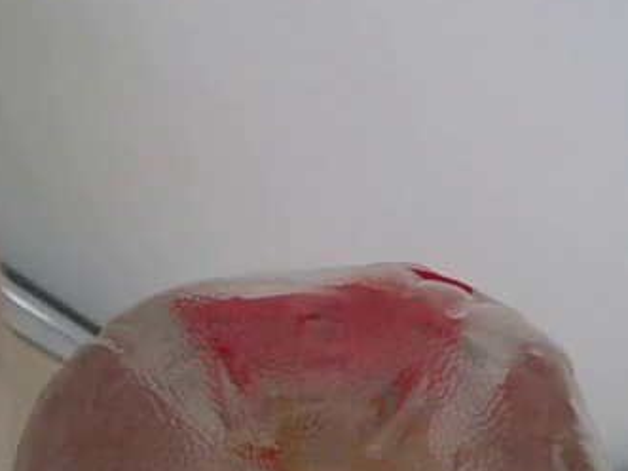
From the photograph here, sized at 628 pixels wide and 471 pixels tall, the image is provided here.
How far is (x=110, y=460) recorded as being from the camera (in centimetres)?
7.3

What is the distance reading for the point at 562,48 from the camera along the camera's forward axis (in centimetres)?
52.4

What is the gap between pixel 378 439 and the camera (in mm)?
74

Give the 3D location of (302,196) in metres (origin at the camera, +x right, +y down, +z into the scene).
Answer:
(-0.010, -0.033, 0.623)

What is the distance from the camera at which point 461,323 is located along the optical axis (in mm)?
83

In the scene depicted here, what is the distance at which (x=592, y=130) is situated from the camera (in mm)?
571

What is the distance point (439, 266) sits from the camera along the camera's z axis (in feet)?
2.228

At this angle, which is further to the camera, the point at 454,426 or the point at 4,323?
the point at 4,323

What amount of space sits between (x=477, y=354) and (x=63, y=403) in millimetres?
45

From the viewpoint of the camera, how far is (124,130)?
58.0 cm

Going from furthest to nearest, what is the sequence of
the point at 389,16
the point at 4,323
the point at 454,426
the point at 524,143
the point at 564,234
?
the point at 564,234 > the point at 524,143 > the point at 389,16 > the point at 4,323 > the point at 454,426

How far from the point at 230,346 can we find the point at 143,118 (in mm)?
515

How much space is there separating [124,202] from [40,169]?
0.072m

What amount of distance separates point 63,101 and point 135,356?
0.525m

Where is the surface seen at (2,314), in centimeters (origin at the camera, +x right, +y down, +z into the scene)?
(-9.7, 2.5, 23.0)

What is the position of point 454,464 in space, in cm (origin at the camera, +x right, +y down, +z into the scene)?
(1.3, 2.2, 7.1)

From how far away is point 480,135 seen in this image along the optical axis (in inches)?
22.71

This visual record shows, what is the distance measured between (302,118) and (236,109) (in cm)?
5.1

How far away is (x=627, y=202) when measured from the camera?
622 mm

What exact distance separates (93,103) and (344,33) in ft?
0.651

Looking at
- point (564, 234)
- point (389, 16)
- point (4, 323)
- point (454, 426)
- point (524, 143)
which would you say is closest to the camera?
point (454, 426)

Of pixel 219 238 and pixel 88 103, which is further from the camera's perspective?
pixel 219 238

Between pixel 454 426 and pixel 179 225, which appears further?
pixel 179 225
